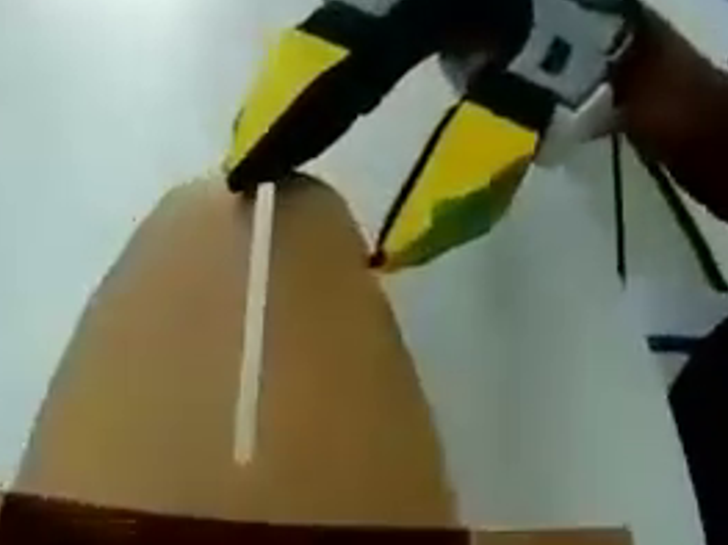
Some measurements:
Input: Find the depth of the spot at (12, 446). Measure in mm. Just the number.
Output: 172
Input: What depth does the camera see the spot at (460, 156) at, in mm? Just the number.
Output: 132
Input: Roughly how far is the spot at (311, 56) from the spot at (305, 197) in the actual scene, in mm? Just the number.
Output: 38
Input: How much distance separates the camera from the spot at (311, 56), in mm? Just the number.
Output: 145
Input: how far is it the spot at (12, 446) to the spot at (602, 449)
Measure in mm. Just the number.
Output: 233
